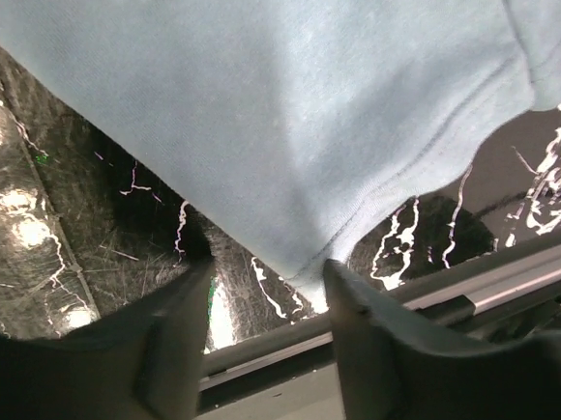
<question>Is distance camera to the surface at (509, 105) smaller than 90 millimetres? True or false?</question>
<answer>False</answer>
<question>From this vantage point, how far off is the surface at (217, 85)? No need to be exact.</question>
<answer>12 centimetres</answer>
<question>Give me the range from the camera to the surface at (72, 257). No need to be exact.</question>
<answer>13 centimetres</answer>
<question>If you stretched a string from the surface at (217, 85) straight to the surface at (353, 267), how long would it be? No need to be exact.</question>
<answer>11 centimetres</answer>
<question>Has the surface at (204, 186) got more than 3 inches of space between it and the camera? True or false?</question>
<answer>True</answer>
